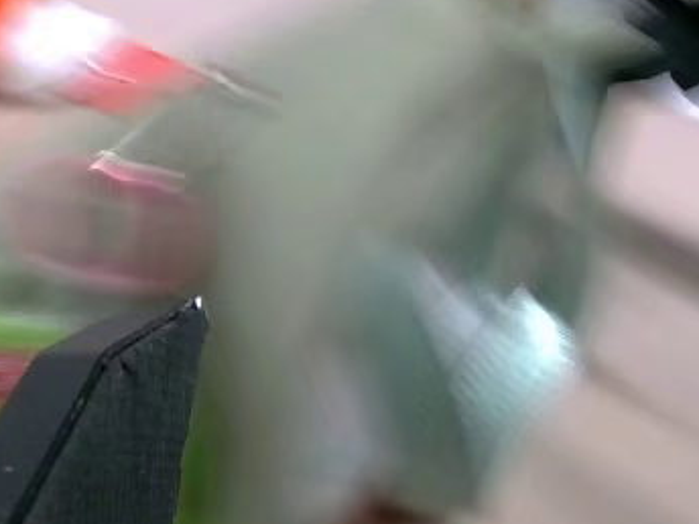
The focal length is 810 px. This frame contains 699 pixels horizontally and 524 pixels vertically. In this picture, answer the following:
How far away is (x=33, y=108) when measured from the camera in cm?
46.9

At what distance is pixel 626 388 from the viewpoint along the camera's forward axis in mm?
350

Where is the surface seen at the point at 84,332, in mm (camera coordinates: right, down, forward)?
(-28, 8, 88)

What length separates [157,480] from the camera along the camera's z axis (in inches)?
3.42

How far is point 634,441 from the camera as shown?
322 mm

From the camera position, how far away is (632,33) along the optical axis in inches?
12.91

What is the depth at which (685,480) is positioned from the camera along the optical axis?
1.012 ft

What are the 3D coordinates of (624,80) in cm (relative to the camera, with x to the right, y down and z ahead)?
(11.2, -7.4, 31.9)

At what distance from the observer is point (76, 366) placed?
0.078 m

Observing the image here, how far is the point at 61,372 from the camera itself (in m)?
0.077

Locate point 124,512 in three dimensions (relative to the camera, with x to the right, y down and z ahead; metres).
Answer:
(-0.021, 0.024, 0.077)

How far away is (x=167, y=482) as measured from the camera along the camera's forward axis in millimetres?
90

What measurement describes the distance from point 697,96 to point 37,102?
0.349 meters
